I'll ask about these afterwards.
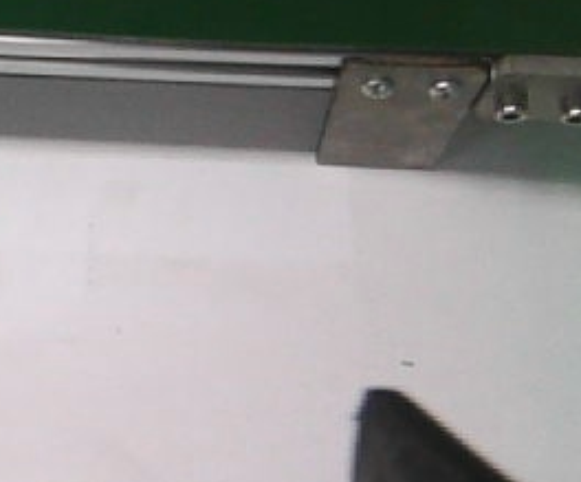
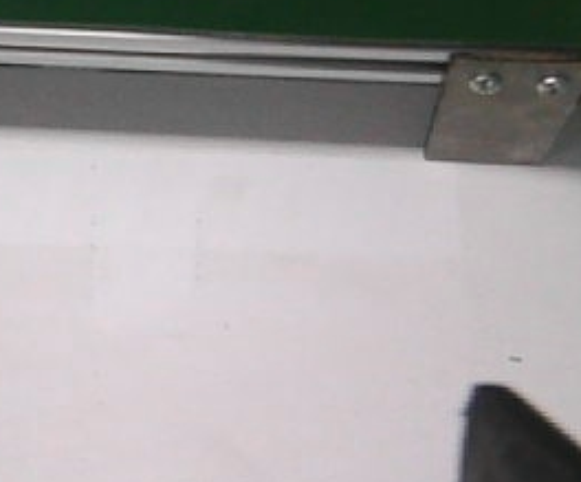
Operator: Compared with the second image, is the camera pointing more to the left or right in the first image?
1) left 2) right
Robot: 2)
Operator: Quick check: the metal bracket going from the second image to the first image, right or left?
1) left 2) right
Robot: 1)
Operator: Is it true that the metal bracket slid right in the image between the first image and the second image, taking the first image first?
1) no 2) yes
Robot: 2)
